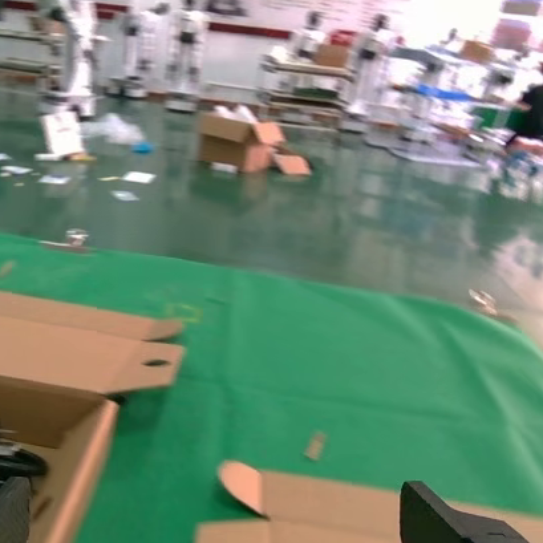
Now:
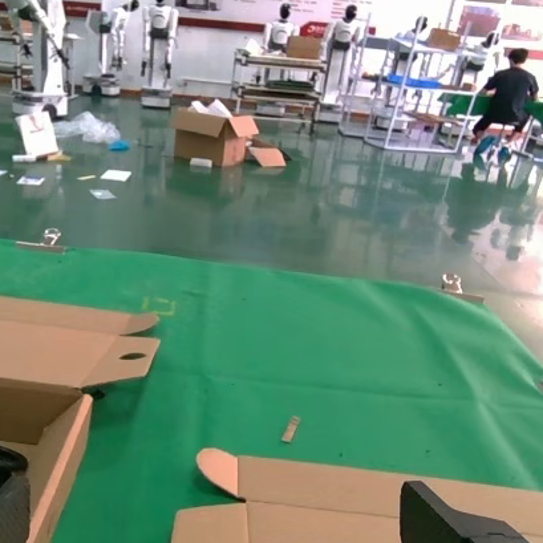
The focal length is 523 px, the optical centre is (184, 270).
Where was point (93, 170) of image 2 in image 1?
[116, 171]
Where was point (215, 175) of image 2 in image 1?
[237, 181]
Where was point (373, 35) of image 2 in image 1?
[402, 45]
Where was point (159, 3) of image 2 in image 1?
[188, 7]
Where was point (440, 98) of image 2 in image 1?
[468, 111]
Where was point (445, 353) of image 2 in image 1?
[475, 374]
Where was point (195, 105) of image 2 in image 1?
[220, 110]
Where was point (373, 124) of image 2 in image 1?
[399, 134]
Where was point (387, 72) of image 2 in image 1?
[415, 83]
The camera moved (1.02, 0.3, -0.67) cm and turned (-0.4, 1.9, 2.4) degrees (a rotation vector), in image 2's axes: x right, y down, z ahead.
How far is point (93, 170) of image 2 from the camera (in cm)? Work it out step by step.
In image 1: (116, 171)
Lens distortion: small
Corrected for the turn = (116, 171) rotated by (0.4, -1.9, -2.4) degrees = (94, 170)
Disparity in x = 94 - 93 = 1 px, too small to triangulate
Depth by eye ≈ 386.8 cm
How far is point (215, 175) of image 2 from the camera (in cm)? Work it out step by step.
In image 1: (237, 181)
Lens distortion: small
Corrected for the turn = (237, 181) rotated by (0.4, -1.9, -2.4) degrees = (216, 176)
Disparity in x = 216 - 215 = 1 px, too small to triangulate
Depth by eye ≈ 397.4 cm
